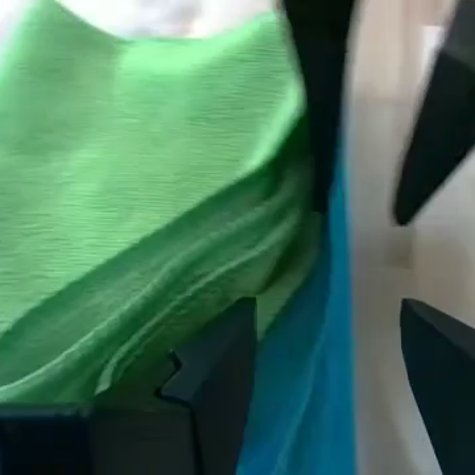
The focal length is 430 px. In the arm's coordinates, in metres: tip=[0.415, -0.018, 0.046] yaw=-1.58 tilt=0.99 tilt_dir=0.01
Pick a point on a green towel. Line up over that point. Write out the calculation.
Green towel: pixel (129, 224)
Spot straight below the gripper: (325, 367)
Error right in the picture ≈ -0.068 m
Error up in the picture ≈ 0.044 m
Picture right, in the arm's axes = (cos(yaw), sin(yaw)) = (cos(-1.58), sin(-1.58)) = (-0.009, -1.000)
Picture up, in the arm's axes = (-sin(yaw), cos(yaw)) = (1.000, -0.009)
Move = error right * picture right + error up * picture up = -0.068 * (-0.009, -1.000) + 0.044 * (1.000, -0.009) = (0.045, 0.068) m
Goal = tip + move = (0.415, -0.018) + (0.045, 0.068) = (0.460, 0.050) m
Length of the move = sqrt(0.045^2 + 0.068^2) = 0.082 m
Lined up to begin with (within 0.02 m)? 0.082 >= 0.02, so no
